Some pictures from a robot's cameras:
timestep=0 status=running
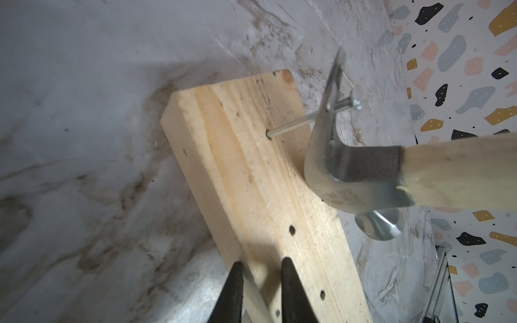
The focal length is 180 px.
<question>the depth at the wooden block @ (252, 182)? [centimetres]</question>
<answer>8.9</answer>
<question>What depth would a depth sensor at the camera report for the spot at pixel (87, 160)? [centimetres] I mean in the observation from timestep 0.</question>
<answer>8.3</answer>
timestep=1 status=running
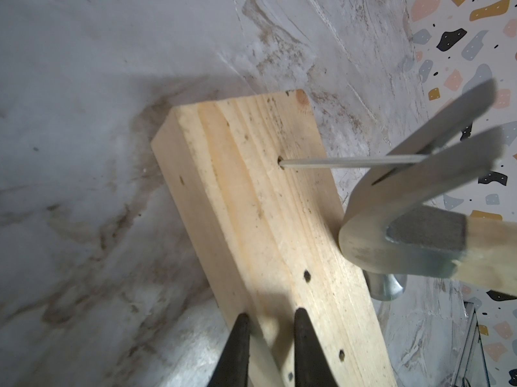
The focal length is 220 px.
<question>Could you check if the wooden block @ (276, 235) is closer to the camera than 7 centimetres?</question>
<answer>No</answer>
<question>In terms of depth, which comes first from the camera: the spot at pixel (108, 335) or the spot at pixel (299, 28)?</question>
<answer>spot at pixel (108, 335)</answer>
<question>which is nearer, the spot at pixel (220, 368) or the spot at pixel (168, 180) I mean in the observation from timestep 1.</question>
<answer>spot at pixel (220, 368)</answer>
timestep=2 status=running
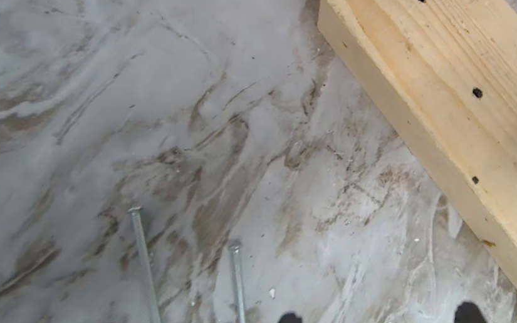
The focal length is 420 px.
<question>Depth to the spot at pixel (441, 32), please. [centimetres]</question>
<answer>18.5</answer>
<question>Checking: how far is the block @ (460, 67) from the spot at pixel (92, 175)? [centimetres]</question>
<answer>18.2</answer>
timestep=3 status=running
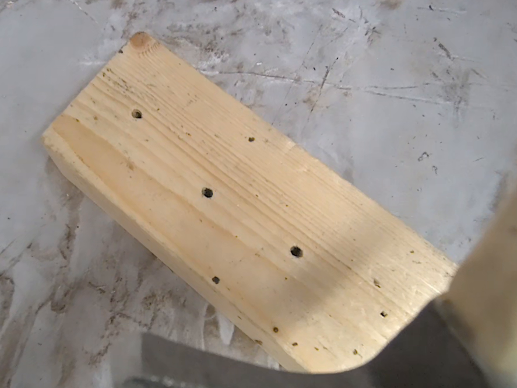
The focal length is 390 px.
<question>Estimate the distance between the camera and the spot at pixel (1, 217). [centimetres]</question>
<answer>20.0</answer>
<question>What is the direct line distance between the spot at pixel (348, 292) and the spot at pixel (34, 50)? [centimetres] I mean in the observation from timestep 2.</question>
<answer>19.2</answer>
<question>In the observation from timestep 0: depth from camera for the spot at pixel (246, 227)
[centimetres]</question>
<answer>8.5</answer>
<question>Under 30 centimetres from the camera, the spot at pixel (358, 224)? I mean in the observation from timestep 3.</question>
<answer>Yes</answer>
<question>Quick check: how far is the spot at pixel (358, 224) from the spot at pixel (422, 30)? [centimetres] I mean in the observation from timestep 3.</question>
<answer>15.5</answer>
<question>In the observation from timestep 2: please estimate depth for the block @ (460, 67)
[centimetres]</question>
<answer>18.3</answer>
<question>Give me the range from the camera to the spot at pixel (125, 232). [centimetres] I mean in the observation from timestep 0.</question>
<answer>8.9</answer>
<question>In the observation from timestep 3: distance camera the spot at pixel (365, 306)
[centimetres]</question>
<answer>17.7</answer>
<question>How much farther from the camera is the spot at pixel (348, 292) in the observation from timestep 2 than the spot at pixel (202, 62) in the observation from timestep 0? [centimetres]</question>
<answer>9.3</answer>
